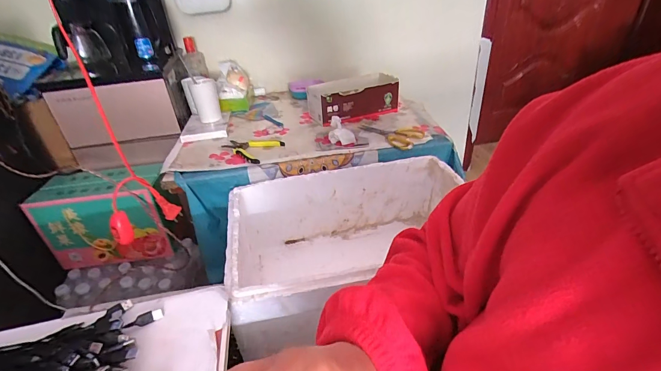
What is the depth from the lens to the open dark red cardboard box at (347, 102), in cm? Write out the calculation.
Edges: (308, 108), (398, 90)
Actual size across the view ≈ 28.2 cm
Size in pixels = √((398 − 308)² + (108 − 90)²) = 92 px
Focal length ≈ 340 px
Depth = focal length × actual size / size in pixels = 340 × 28.2 / 92 = 104.2 cm
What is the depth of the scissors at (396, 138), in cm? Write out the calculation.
Edges: (360, 128), (424, 130)
Actual size across the view ≈ 17.2 cm
Size in pixels = √((424 − 360)² + (130 − 128)²) = 64 px
Depth = focal length × actual size / size in pixels = 340 × 17.2 / 64 = 91.4 cm
